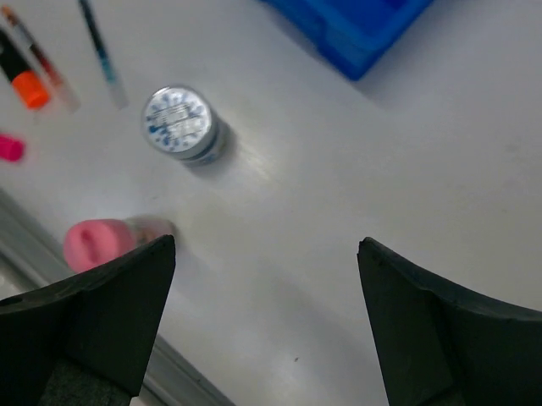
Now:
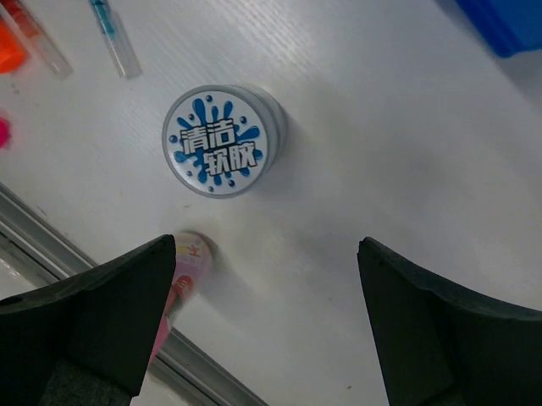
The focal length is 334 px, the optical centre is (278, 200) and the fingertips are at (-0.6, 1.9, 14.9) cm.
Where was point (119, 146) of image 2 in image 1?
[107, 155]
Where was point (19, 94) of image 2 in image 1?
[37, 124]
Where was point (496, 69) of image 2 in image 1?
[353, 89]
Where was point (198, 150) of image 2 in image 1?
[164, 124]
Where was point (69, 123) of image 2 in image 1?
[71, 142]
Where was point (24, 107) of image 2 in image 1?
[39, 133]
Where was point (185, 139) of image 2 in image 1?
[156, 117]
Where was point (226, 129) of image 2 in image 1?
[182, 109]
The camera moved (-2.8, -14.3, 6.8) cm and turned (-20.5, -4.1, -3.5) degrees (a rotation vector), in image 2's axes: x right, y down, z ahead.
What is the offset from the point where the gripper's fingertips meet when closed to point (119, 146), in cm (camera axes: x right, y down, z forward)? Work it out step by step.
Match in image 1: (107, 155)
Lens distortion: small
Without the rotation = (107, 155) rotated by (20.5, 4.1, 3.5) degrees = (124, 14)
Disparity in y = 14 - 146 = -132 px
Pixels from centre = 14 - 200 = -186 px
Depth = (focal length * move down - pixels from centre * move ahead) / disparity = (334 * (-14.3) - (-186) * 6.8) / (-132) = (-4776.2 - (-1264.8)) / (-132) = -3511.4 / (-132) = 26.6 cm
Right of the camera = (x - centre x) * depth / focal length = (119 - 278) * 26.6 / 334 = -12.7 cm
Down from the camera = (y - centre y) * depth / focal length = (146 - 200) * 26.6 / 334 = -4.3 cm
Offset = (right, down, depth) - fingertips = (-12.7, -4.3, 26.6) - (-0.6, 1.9, 14.9) = (-12.1, -6.2, 11.7) cm
Would closing now pinch that exact spot? no
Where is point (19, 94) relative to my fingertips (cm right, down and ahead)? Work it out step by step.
Match in image 1: (37, 124)
Lens distortion: small
Without the rotation = (37, 124) rotated by (20.5, 4.1, 3.5) degrees = (44, -28)
Disparity in y = -28 - 94 = -122 px
Pixels from centre = -28 - 200 = -228 px
Depth = (focal length * move down - pixels from centre * move ahead) / disparity = (334 * (-14.3) - (-228) * 6.8) / (-122) = (-4776.2 - (-1550.4)) / (-122) = -3225.8 / (-122) = 26.4 cm
Right of the camera ≈ -20.8 cm
Down from the camera ≈ -8.6 cm
Offset = (right, down, depth) - fingertips = (-20.8, -8.6, 26.4) - (-0.6, 1.9, 14.9) = (-20.2, -10.5, 11.5) cm
Would closing now pinch that exact spot? no
